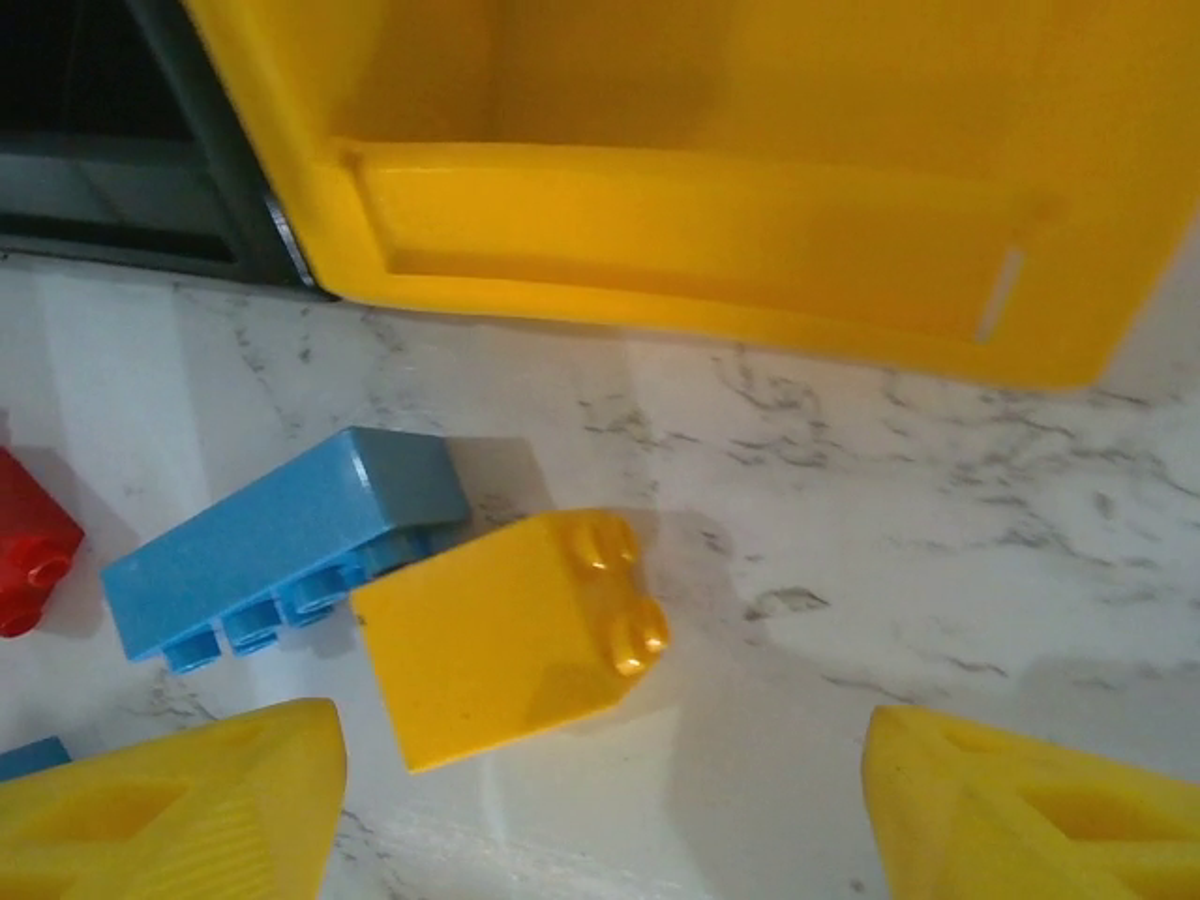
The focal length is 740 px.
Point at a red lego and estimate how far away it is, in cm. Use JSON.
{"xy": [40, 535], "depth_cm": 17.3}
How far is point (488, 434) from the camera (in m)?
0.153
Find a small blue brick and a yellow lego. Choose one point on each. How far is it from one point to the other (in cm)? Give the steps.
Small blue brick: pixel (364, 505), depth: about 12.6 cm
Yellow lego: pixel (518, 632), depth: about 11.5 cm
Offset in the image plane: about 3.3 cm
Depth offset = 12.6 - 11.5 = 1.1 cm
Straight-line distance = sqrt(offset in the image plane^2 + depth offset^2) = sqrt(3.3^2 + 1.1^2) = 3.5 cm
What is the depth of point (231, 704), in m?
0.169
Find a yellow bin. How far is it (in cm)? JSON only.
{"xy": [944, 186], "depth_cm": 8.7}
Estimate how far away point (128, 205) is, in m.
0.134
